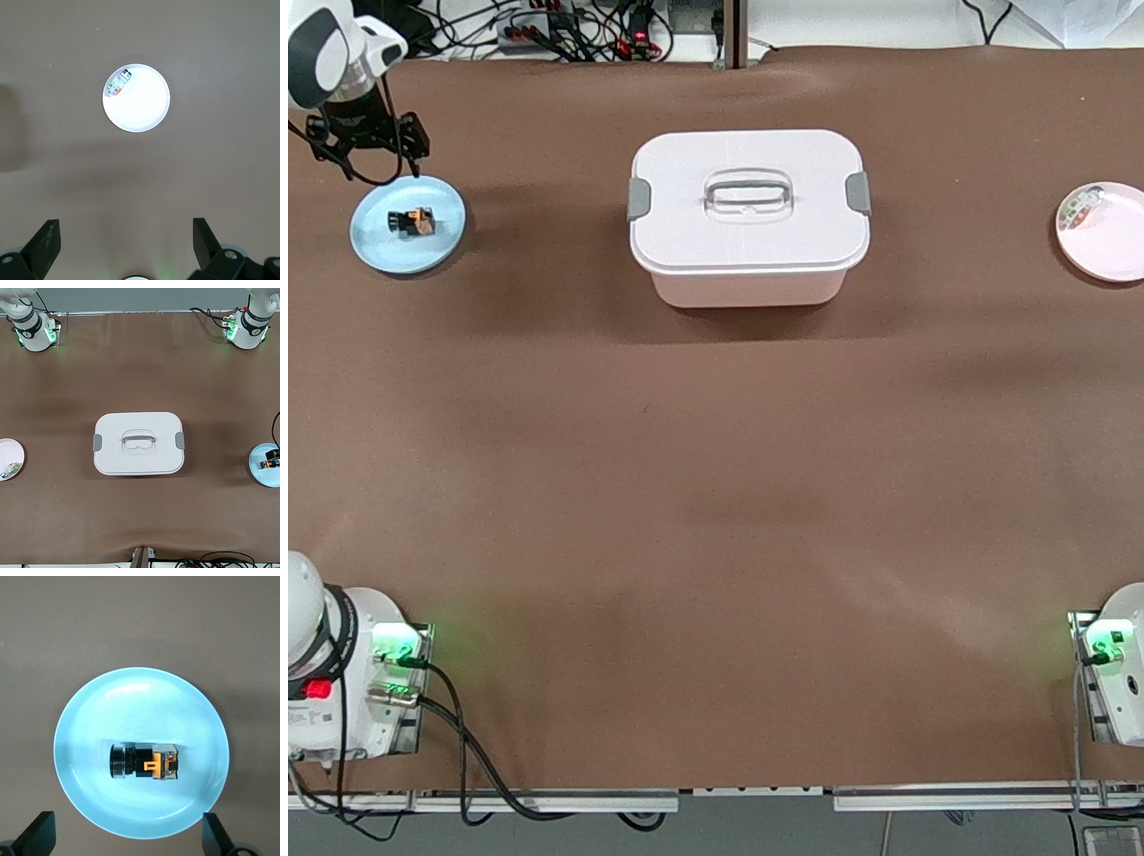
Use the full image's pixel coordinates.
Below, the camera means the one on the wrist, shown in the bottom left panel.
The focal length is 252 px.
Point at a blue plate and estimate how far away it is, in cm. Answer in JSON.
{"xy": [90, 716], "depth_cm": 27.4}
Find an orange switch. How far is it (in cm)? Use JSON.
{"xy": [143, 761], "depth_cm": 24.2}
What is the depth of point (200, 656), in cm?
25.5
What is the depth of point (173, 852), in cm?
29.6
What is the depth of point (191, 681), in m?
0.26
